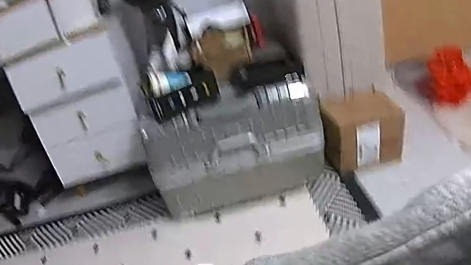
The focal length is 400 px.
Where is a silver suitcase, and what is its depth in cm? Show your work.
Pixel: (258, 143)
Edge pixels: (149, 165), (321, 123)
Apparent span = sqrt((321 - 149)^2 + (165 - 123)^2) = 177 px
Real span: about 47.6 cm
Depth = focal length * real span / apparent span = 400 * 47.6 / 177 = 107.6 cm
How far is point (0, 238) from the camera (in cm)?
121.4
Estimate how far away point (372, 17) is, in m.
1.100
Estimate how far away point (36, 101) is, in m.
1.103
